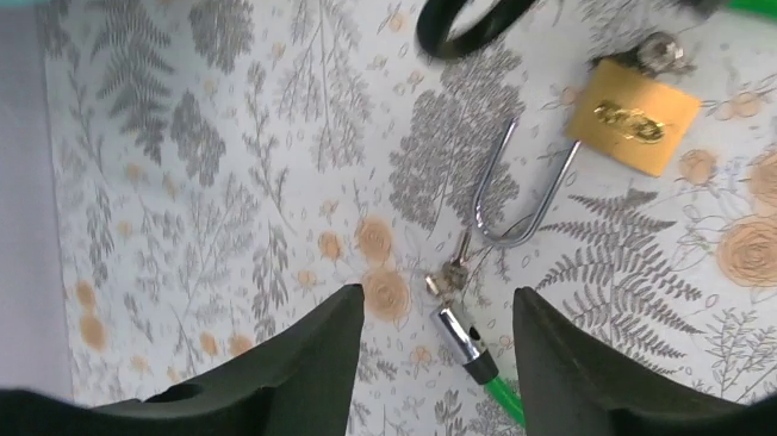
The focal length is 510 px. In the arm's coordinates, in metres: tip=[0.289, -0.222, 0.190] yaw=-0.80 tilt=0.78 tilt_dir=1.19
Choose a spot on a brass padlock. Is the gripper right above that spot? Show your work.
Brass padlock: pixel (634, 114)
Where the gripper would land: (552, 209)
Gap right in the image ≈ 0.045 m
Gap up in the image ≈ 0.055 m
Image right, in the arm's axes = (cos(yaw), sin(yaw)) = (cos(-0.80), sin(-0.80)) = (0.697, -0.717)
Image up, in the arm's axes = (-sin(yaw), cos(yaw)) = (0.717, 0.697)
Move = gap right * image right + gap up * image up = 0.045 * (0.697, -0.717) + 0.055 * (0.717, 0.697) = (0.071, 0.006) m
Goal = tip + move = (0.289, -0.222) + (0.071, 0.006) = (0.360, -0.216) m
Distance to move = sqrt(0.071^2 + 0.006^2) = 0.071 m
Lined up (within 0.02 m)? 0.071 >= 0.02, so no
